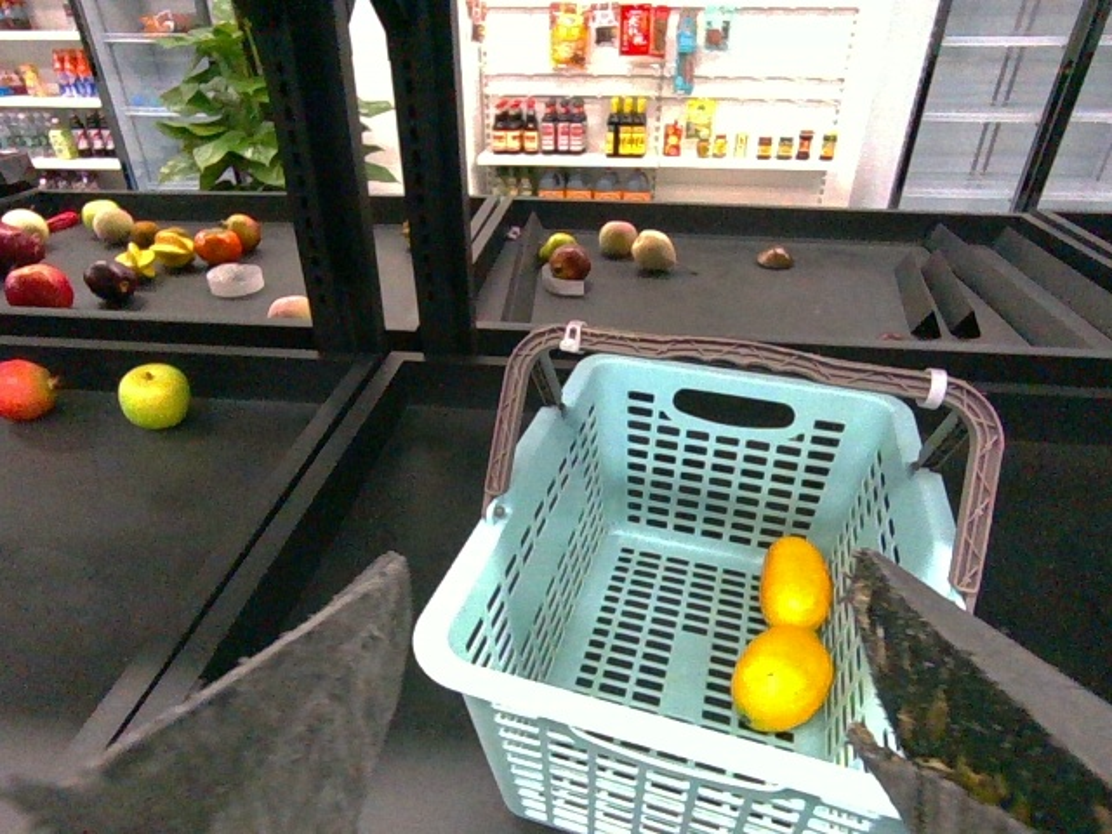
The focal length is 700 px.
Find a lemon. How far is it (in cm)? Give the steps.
Location: (796, 579)
Edge pixels: (762, 578), (833, 587)
Span in pixels = sqrt((833 - 762)^2 + (587 - 578)^2) = 72 px
Physical span: about 5.7 cm
Depth = focal length * physical span / span in pixels = 700 * 5.7 / 72 = 55.4 cm
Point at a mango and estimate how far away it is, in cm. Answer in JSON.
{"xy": [782, 678], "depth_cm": 50.8}
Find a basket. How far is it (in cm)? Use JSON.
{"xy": [523, 572], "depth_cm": 48.5}
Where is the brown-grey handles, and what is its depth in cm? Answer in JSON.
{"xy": [747, 360], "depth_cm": 40.0}
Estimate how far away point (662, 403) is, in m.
0.63
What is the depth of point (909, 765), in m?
0.09
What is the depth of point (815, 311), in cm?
123.9
